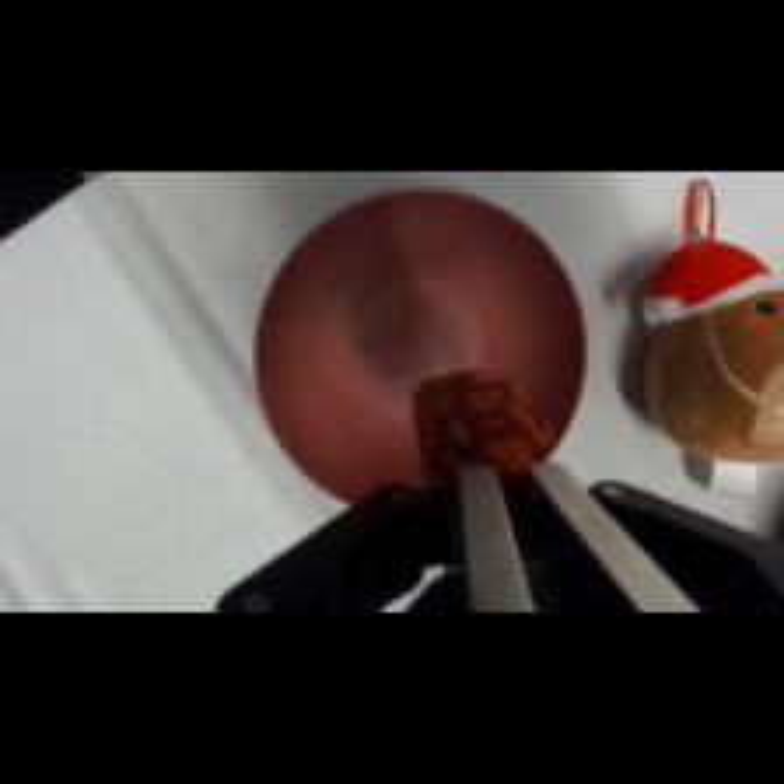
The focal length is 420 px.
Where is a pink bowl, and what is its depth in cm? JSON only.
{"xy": [421, 334], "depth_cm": 27.6}
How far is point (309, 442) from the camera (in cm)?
25.2
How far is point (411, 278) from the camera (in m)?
0.266
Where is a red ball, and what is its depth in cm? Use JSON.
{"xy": [477, 421], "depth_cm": 13.2}
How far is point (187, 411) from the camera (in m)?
0.287
